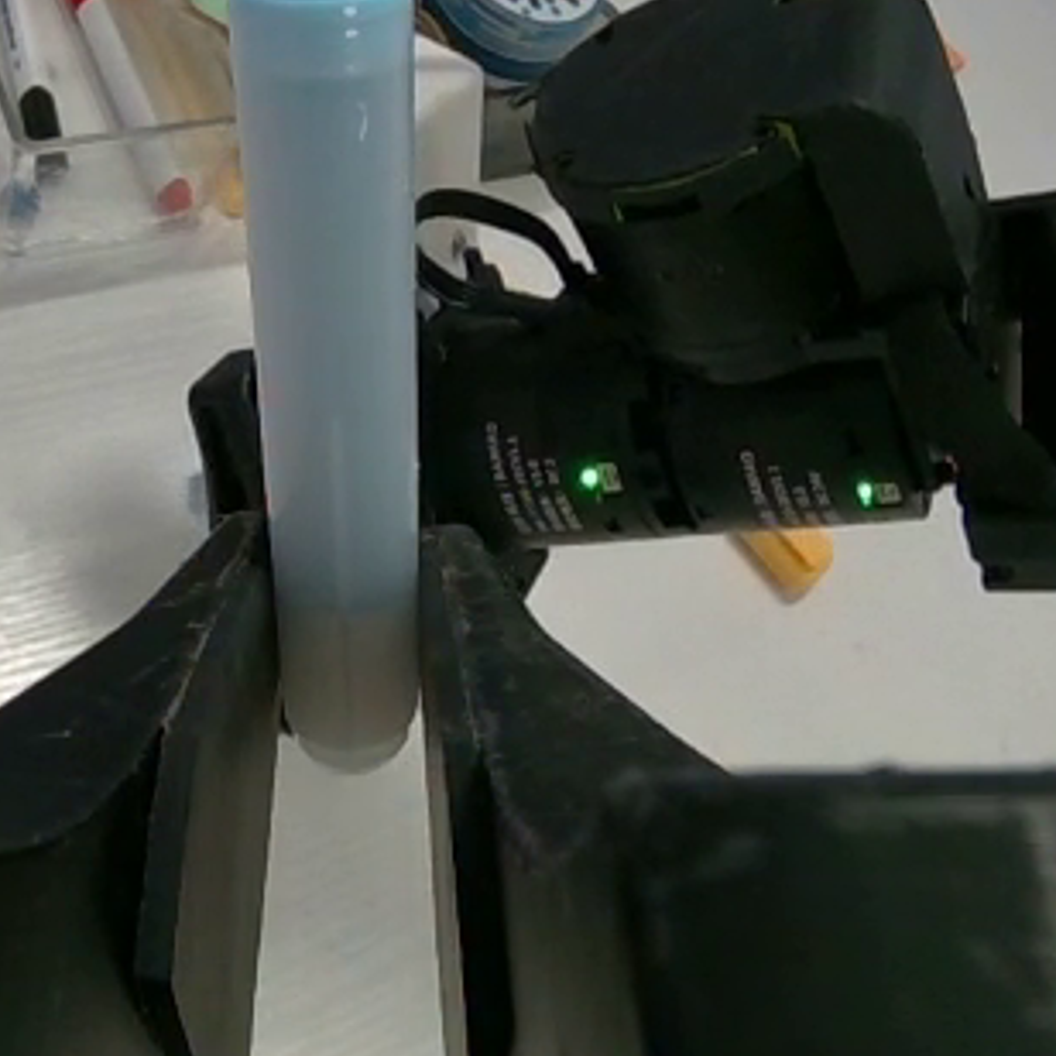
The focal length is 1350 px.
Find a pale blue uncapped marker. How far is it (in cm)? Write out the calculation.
Pixel: (327, 248)
Edges: (250, 189), (414, 187)
Size in the image = √((414 - 250)² + (189 - 187)²) = 164 px
Real size ≈ 1.4 cm
Distance from the camera = focal length · real size / size in the image = 1350 · 1.4 / 164 = 11.5 cm
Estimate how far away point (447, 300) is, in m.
0.329
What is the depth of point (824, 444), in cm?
27.0
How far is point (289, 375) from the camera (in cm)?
12.1
